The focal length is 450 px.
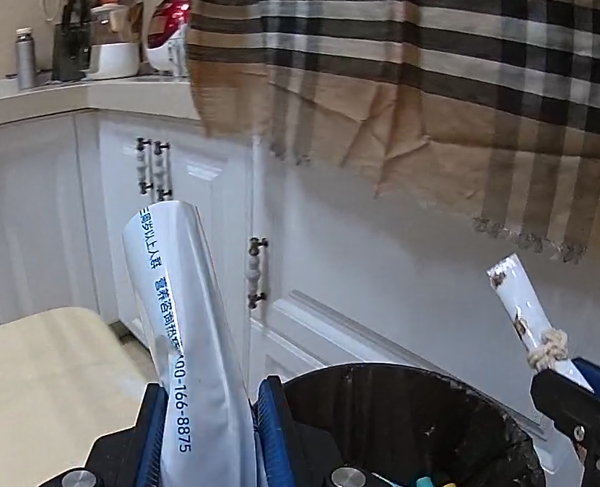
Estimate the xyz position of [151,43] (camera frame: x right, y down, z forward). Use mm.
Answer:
(-356, -526, 1015)

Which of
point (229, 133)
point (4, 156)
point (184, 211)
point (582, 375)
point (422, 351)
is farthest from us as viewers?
point (4, 156)

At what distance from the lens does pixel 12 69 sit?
1.19 meters

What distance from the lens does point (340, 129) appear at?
1.455ft

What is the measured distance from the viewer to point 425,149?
15.40 inches

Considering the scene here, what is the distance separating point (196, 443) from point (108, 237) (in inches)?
45.23

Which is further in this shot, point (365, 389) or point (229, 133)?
point (229, 133)

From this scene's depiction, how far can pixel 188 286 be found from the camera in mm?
114

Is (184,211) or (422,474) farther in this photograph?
(422,474)

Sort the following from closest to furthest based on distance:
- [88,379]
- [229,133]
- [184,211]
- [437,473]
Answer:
[184,211]
[88,379]
[437,473]
[229,133]

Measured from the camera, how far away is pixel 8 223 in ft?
2.95

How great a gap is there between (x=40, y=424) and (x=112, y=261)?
38.89 inches

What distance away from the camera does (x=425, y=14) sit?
0.35 m

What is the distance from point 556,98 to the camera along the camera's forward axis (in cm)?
29.7

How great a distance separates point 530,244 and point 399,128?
157 millimetres

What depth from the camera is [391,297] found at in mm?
531

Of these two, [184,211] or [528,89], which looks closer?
[184,211]

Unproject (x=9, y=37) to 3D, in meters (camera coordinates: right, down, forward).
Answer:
(-0.936, -0.744, 1.149)

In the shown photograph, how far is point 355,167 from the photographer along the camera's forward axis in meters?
0.44

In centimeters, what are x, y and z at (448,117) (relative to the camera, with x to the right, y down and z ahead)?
(13.5, -11.2, 36.9)

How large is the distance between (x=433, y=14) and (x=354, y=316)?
1.254 ft

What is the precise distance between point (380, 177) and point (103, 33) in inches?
42.87

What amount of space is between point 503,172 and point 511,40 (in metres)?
0.11
